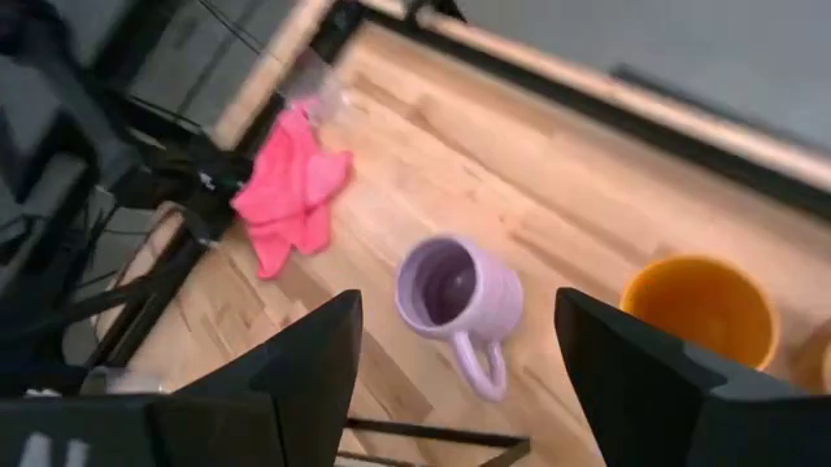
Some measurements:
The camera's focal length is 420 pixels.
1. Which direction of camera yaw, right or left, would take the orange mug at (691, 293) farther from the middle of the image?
left
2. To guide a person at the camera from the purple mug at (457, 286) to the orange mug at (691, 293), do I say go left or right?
right
